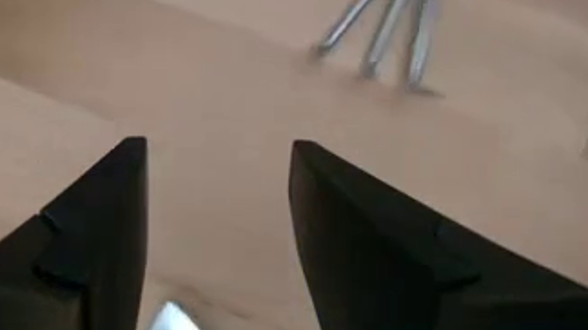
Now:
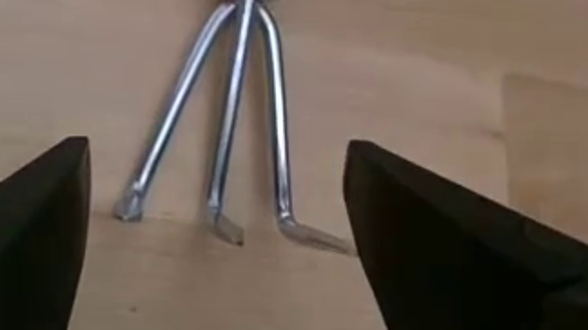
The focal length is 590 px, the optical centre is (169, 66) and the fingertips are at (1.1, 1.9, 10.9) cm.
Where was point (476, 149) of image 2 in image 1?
[579, 88]
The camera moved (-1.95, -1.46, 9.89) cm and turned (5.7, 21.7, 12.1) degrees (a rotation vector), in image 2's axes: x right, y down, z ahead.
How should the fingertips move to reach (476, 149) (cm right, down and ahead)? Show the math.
In image 1: (579, 88)
Lens distortion: small
Corrected for the turn = (579, 88) rotated by (-5.7, -21.7, -12.1) degrees = (310, 87)
Disparity in x = 310 - 476 = -166 px
Pixels from centre = 310 - 169 = 141 px
Depth = (focal length · move right - pixels from centre · move ahead) / disparity = (590 · (-1.95) - 141 · 9.89) / (-166) = (-1150.5 - 1394.49) / (-166) = -2544.99 / (-166) = 15.3 cm
Right of the camera = (x - centre x) · depth / focal length = (476 - 169) · 15.3 / 590 = 8.0 cm
Down from the camera = (y - centre y) · depth / focal length = (149 - 66) · 15.3 / 590 = 2.2 cm
From the fingertips = (right, down, depth) - fingertips = (8.0, 2.2, 15.3) - (1.1, 1.9, 10.9) = (6.9, 0.3, 4.4) cm
Would closing now pinch that exact spot? no
